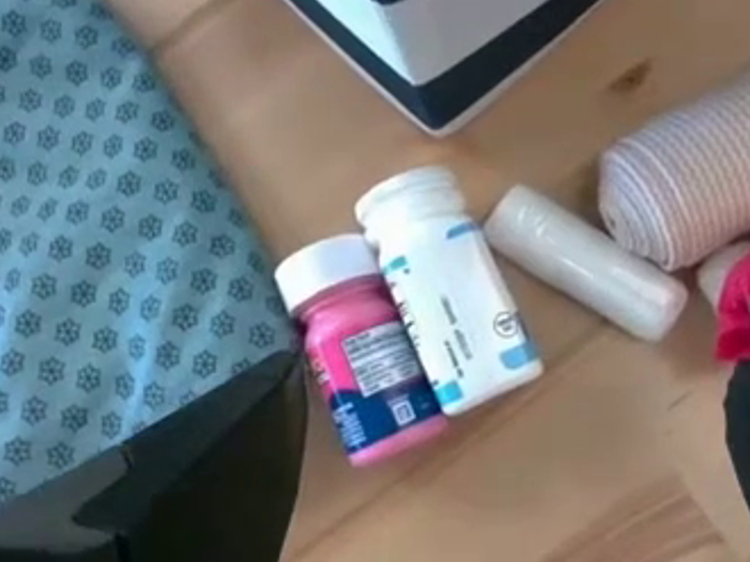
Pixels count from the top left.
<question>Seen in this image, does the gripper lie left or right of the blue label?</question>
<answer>right</answer>
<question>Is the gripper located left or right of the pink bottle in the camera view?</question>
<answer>right</answer>
